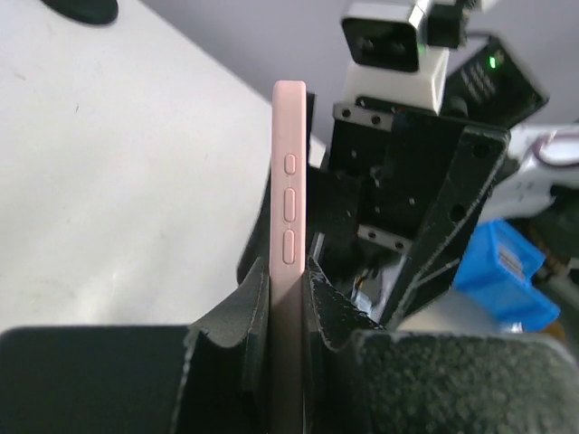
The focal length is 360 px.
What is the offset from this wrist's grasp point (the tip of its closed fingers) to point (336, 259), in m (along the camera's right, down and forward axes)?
(0.036, 0.011, 0.118)

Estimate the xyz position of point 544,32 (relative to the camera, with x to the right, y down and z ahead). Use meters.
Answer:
(0.399, -0.301, 0.556)

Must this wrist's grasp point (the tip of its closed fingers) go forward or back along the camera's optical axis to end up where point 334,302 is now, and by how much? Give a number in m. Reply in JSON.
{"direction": "back", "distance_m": 0.055}

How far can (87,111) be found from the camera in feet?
1.505

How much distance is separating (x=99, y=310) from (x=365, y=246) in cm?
27.6

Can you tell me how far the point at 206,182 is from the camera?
0.516 meters

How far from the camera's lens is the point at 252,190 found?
561mm

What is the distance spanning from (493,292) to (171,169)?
0.682m

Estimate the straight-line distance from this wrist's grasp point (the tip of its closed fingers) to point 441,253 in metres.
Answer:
0.101

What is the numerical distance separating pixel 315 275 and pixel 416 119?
0.415ft

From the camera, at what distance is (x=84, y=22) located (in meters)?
0.525

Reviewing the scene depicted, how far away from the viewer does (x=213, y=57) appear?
2.290ft

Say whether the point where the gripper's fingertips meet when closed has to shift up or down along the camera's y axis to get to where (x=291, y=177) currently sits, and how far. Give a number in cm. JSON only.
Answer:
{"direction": "up", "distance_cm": 3.2}

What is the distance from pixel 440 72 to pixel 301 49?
517 millimetres

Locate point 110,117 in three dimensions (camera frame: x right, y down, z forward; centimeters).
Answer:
(-24.4, -14.2, 47.5)

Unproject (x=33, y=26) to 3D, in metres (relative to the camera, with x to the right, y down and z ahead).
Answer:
(-0.348, -0.264, 0.474)

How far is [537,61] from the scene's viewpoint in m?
0.586

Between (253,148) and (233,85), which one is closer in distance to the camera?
(253,148)

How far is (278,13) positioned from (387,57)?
0.514 meters

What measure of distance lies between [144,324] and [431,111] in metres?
0.339

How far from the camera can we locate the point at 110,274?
0.380 m

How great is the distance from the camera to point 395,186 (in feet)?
0.726

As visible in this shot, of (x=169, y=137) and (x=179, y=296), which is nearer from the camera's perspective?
(x=179, y=296)

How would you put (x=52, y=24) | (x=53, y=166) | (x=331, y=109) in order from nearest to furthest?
1. (x=53, y=166)
2. (x=52, y=24)
3. (x=331, y=109)

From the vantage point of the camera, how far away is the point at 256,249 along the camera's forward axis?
211mm

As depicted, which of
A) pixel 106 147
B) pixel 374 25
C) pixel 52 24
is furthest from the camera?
pixel 52 24
